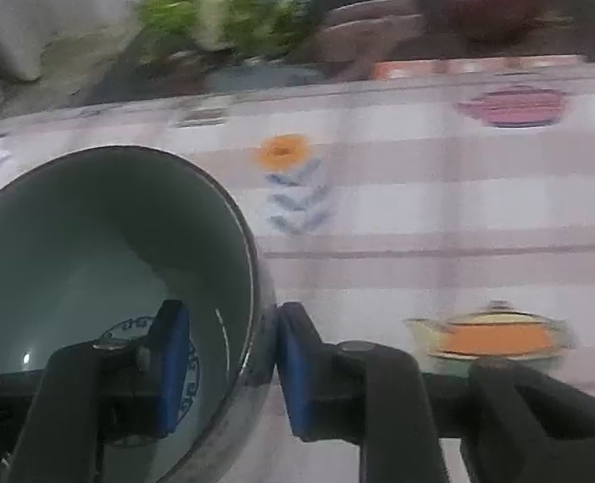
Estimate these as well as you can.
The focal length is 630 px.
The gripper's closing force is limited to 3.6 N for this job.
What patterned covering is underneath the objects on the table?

A striped tablecloth with printed pictures

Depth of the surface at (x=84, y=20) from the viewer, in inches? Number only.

68.3

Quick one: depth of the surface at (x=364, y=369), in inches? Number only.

3.8

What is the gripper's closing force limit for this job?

The closing force limit is 3.6 N.

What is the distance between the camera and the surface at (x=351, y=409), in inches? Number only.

3.7

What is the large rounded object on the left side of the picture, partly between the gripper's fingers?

A grey-green bowl

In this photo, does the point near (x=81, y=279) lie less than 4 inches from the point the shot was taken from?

no

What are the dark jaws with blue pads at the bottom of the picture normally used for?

Gripping and holding objects

